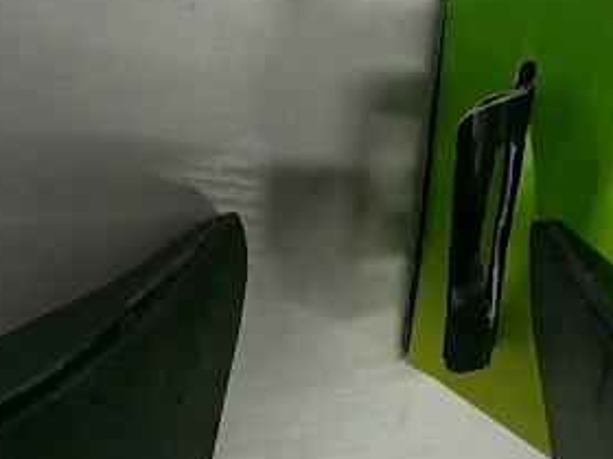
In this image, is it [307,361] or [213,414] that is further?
[307,361]

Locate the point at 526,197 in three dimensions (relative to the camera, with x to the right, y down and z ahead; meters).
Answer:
(0.040, -0.006, 0.155)

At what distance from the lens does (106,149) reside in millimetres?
137

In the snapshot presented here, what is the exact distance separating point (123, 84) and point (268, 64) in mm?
26

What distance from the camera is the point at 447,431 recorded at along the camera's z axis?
230 millimetres

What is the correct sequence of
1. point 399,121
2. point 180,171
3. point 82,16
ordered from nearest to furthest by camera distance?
point 82,16
point 180,171
point 399,121

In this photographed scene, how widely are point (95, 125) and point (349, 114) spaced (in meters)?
0.05

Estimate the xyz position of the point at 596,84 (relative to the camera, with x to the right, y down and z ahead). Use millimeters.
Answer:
(49, -24, 139)

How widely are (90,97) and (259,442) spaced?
0.281 feet

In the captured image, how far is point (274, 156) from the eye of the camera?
0.16 metres

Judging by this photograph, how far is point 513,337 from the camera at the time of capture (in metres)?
0.17

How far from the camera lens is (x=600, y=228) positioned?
5.77 inches

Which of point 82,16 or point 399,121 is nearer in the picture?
point 82,16

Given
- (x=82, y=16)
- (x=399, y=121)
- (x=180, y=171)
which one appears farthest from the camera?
(x=399, y=121)

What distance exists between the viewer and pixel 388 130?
0.568ft

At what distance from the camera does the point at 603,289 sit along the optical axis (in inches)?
4.14

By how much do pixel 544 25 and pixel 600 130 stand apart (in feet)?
0.07

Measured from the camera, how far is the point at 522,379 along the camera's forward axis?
0.555 ft

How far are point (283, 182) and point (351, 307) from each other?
0.04 metres

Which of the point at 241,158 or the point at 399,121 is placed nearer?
the point at 241,158

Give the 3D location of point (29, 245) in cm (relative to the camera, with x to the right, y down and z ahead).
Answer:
(-4.1, 0.2, 13.6)

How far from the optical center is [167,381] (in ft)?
0.37

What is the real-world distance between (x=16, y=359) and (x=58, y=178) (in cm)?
4.8
